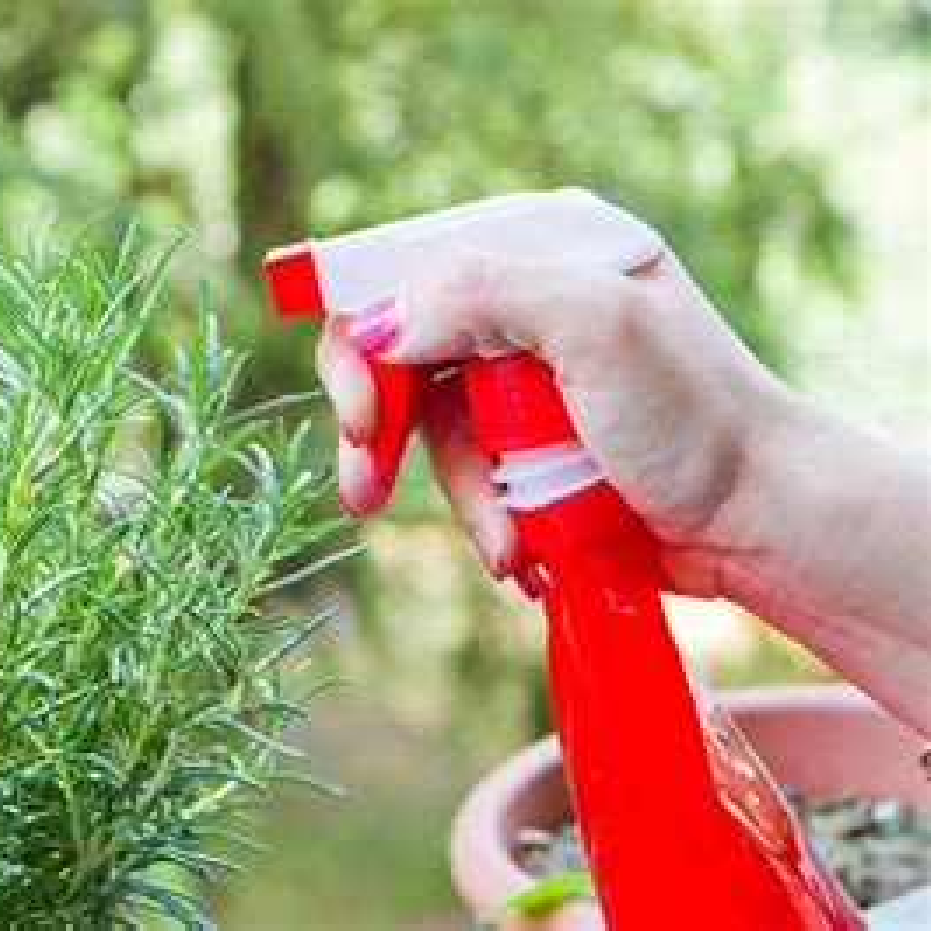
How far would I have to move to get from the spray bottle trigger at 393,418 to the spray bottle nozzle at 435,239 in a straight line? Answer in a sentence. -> It comes to 5.8 cm.
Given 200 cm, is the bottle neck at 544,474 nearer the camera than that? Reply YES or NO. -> YES.
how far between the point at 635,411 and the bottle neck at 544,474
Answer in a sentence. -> That's roughly 3.3 cm.
